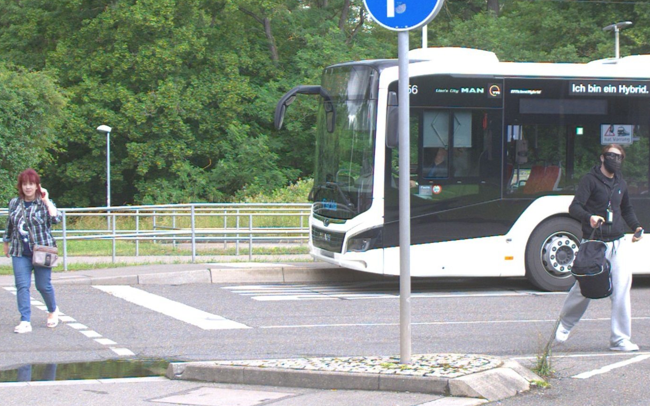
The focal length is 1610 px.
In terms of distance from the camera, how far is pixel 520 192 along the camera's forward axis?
788 inches

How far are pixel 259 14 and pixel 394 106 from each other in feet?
166

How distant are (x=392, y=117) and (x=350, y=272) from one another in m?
3.27

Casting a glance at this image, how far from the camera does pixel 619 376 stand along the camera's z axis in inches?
477

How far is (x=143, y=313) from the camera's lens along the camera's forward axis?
17.2m

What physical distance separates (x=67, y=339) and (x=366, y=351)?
9.40 feet

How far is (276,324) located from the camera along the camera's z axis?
16.1 metres

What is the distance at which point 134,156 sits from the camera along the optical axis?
212ft

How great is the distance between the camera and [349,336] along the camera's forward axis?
15.0 meters

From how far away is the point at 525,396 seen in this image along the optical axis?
1092 cm

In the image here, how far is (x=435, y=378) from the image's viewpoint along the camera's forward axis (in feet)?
35.9

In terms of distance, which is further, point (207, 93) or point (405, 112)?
point (207, 93)

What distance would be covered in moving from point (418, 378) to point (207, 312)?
6669mm

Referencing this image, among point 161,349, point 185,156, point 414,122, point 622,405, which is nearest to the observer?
point 622,405

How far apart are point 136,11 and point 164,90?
4.10 metres

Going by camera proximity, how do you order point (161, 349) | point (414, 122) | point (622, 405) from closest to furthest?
point (622, 405) < point (161, 349) < point (414, 122)

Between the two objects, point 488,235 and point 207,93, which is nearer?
point 488,235

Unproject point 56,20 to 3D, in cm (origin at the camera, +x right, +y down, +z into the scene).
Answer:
(-1110, -749, 6666)

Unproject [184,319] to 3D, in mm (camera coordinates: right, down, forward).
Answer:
(-1442, 1187, 16527)

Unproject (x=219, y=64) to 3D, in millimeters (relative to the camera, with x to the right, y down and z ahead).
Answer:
(-4390, -5769, 67283)

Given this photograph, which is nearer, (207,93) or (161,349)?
(161,349)

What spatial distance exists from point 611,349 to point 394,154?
6052 mm

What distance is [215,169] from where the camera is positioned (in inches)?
2385
